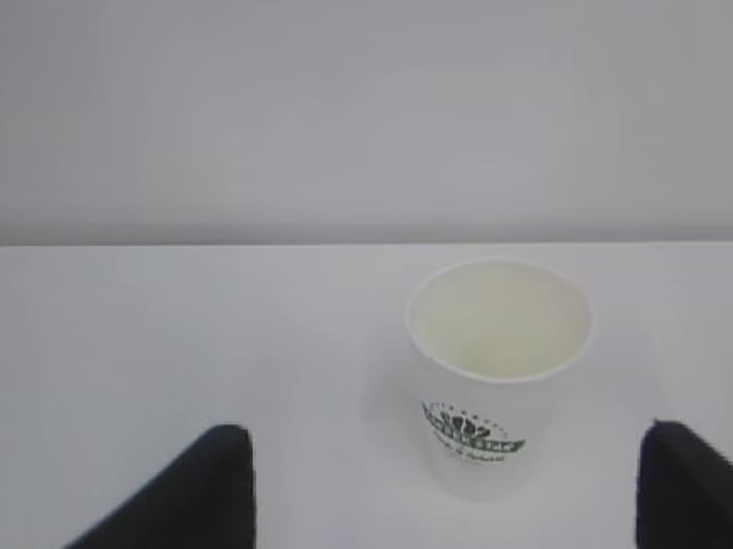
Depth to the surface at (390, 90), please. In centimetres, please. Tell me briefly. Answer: From the lens, the surface at (390, 90) is about 55 centimetres away.
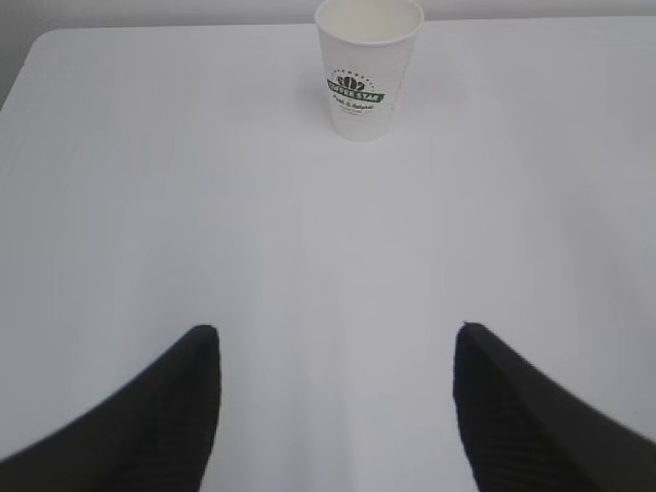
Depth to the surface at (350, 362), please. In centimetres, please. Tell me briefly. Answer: From the lens, the surface at (350, 362) is about 36 centimetres away.
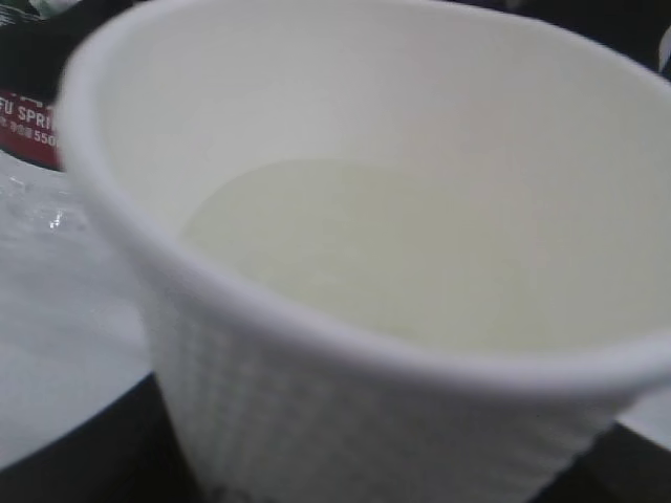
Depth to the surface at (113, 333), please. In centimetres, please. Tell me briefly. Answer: From the lens, the surface at (113, 333) is about 25 centimetres away.
